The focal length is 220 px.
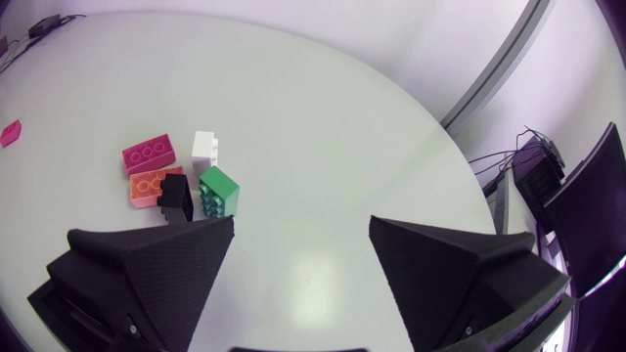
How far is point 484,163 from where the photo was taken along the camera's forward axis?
0.94 metres

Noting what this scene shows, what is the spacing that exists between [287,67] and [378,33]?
1.177 ft

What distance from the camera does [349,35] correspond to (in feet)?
1.96

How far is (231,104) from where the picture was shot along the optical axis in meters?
0.33

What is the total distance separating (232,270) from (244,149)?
0.501 ft

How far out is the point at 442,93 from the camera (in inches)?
27.99

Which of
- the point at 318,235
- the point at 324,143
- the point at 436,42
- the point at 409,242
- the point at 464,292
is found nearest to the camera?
the point at 464,292

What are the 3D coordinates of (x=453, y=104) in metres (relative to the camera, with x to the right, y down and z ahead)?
(0.606, -0.247, 0.740)

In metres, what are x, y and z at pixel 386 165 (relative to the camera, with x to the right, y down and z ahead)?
(0.136, 0.002, 0.354)

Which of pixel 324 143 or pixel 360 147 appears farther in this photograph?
pixel 360 147

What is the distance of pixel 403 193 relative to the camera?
330 mm

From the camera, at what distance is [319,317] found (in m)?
0.19

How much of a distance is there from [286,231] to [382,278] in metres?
0.13

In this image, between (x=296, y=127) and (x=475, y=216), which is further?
(x=475, y=216)

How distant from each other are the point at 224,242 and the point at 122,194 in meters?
0.19

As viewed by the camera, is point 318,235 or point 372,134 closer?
point 318,235

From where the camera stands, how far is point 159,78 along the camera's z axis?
0.31m

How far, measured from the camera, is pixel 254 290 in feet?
0.61

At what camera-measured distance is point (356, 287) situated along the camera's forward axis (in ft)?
0.71

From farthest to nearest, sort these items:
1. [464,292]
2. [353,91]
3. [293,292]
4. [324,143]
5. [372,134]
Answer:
1. [353,91]
2. [372,134]
3. [324,143]
4. [293,292]
5. [464,292]

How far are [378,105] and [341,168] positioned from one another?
238 mm

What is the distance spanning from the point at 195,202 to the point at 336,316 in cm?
19.2

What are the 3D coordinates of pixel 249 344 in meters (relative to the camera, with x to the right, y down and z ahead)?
(-0.050, 0.165, 0.150)
